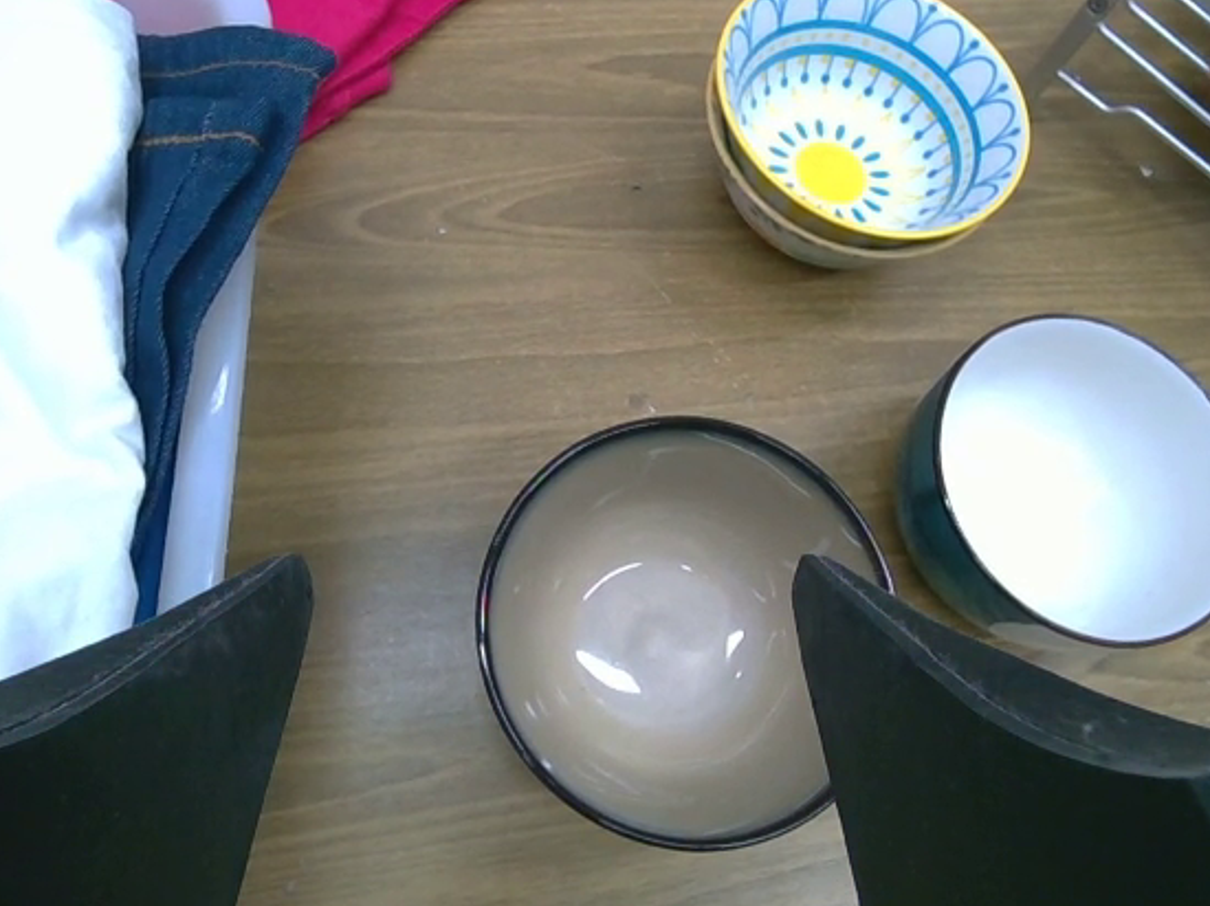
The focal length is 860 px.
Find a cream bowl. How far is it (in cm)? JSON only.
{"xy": [636, 619], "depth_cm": 30.4}
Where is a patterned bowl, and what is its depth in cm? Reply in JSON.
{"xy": [876, 117], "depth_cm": 36.2}
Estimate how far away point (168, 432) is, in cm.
20.1
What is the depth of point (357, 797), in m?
0.28
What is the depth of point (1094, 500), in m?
0.32
